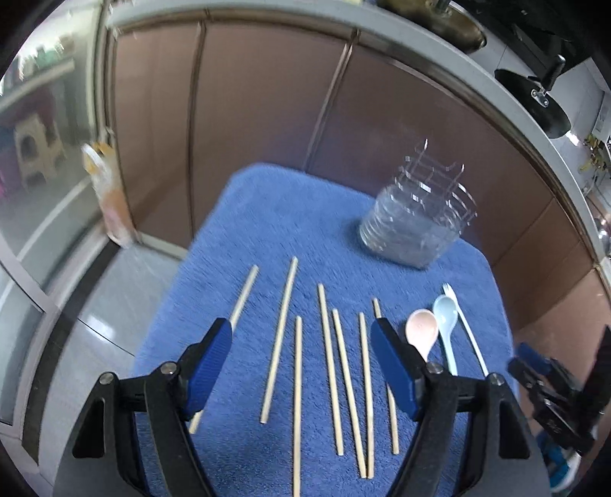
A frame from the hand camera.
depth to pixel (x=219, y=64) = 29.0 cm
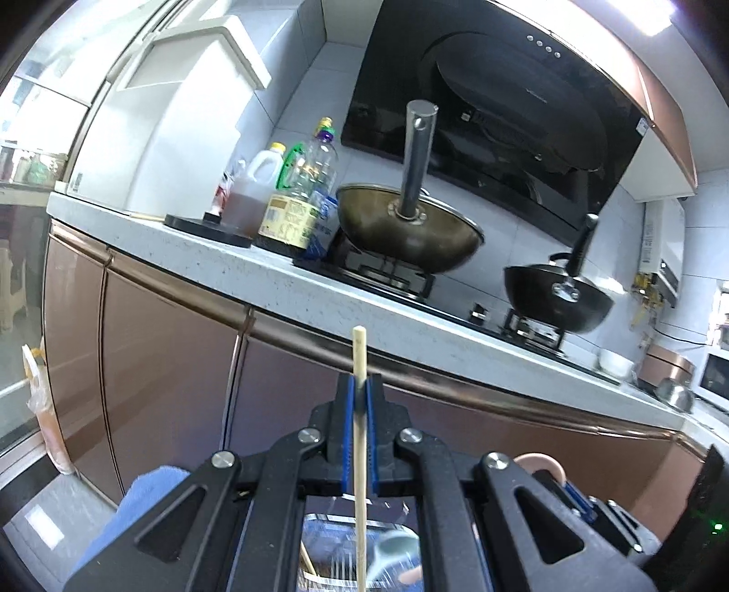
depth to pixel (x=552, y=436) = 31.1 cm
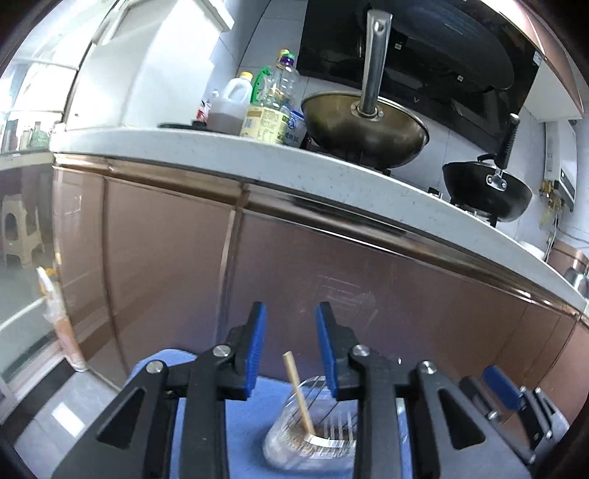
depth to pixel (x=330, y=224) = 25.5 cm
